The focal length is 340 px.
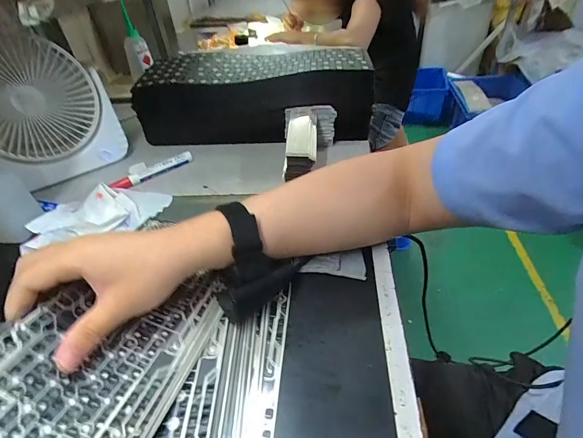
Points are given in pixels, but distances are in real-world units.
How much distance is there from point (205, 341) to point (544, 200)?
28.6cm

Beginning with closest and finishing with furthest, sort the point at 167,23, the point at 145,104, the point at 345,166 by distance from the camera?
the point at 345,166, the point at 145,104, the point at 167,23

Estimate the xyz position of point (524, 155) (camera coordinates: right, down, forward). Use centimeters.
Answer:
(16.5, -4.5, 23.9)

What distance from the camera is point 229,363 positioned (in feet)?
0.908

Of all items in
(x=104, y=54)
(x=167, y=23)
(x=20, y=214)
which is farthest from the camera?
(x=167, y=23)

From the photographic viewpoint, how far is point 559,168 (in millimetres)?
227

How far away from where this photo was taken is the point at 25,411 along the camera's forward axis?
21.3 centimetres

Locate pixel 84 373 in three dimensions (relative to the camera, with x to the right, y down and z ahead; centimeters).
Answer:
(-14.9, 11.1, 24.4)

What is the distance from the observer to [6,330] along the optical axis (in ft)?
0.783

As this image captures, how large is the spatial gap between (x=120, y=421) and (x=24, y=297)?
0.114m

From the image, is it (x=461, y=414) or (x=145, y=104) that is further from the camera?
(x=145, y=104)

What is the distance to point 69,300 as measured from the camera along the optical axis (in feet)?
0.911

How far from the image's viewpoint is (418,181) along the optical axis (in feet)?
1.073

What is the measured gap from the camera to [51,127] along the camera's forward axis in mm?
494

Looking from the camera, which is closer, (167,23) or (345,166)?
(345,166)

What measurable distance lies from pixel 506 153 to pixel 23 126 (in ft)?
1.927

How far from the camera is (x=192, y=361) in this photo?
0.274m

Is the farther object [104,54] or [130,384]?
[104,54]

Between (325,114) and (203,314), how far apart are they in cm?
35.2

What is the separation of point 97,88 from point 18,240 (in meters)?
0.241

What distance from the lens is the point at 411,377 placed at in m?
0.266

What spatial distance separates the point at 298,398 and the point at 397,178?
0.215 m

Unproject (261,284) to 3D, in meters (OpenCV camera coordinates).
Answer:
(-0.027, 0.058, 0.301)
